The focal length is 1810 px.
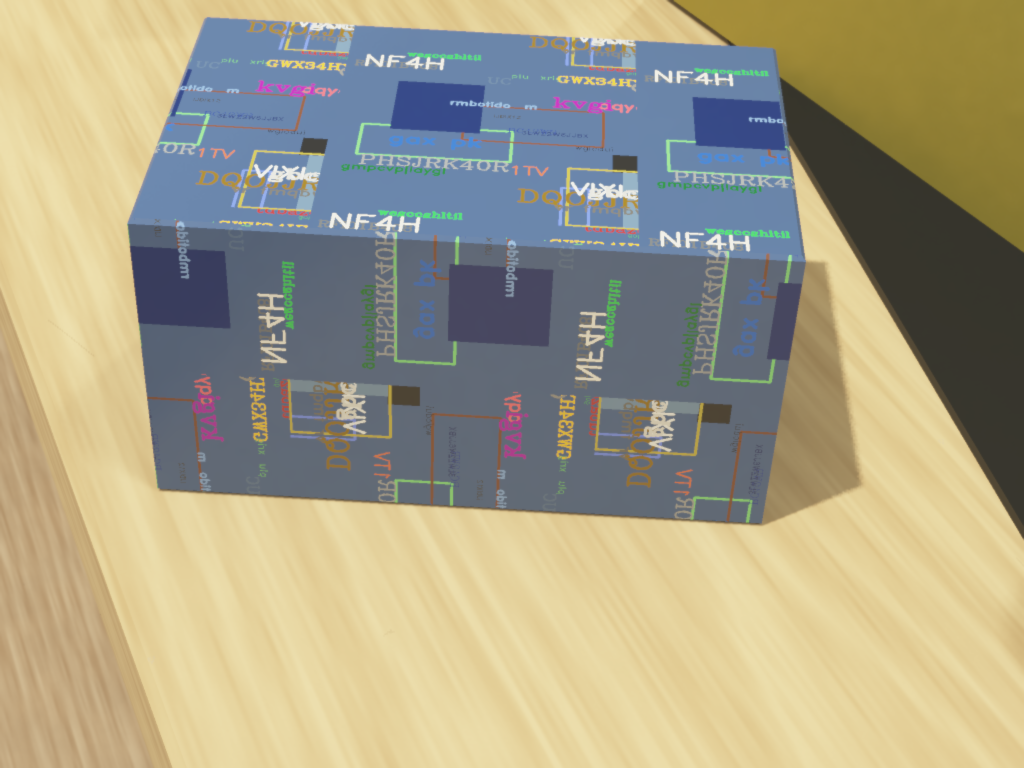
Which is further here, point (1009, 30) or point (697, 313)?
point (1009, 30)

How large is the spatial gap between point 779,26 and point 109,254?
19.3cm

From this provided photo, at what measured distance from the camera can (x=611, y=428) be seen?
349mm

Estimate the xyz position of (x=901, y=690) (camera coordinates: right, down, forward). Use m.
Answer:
(0.071, 0.056, 0.330)

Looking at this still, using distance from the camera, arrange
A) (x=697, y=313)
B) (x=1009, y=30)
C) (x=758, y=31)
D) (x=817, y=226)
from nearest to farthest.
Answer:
(x=697, y=313) < (x=1009, y=30) < (x=817, y=226) < (x=758, y=31)

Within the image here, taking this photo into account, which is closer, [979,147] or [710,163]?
[710,163]

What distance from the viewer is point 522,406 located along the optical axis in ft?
1.136

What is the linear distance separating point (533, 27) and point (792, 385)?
0.563 feet

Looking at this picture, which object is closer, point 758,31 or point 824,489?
point 824,489

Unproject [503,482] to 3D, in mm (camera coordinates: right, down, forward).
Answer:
(-2, 19, 359)

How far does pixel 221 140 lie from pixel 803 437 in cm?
13.7

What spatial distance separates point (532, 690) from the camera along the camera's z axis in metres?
0.327

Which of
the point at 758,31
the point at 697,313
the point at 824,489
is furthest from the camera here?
the point at 758,31

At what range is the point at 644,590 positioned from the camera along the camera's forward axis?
0.348 meters

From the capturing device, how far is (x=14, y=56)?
1.639 feet

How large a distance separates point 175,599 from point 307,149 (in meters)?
0.089

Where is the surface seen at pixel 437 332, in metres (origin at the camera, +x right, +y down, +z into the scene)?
(-0.014, -0.010, 0.336)

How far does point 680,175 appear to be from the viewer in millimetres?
342

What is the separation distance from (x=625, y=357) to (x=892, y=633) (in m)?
0.072

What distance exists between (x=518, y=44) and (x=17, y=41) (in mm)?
190

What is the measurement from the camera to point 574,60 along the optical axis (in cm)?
37.5

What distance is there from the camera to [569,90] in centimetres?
36.6

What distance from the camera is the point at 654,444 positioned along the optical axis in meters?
0.351
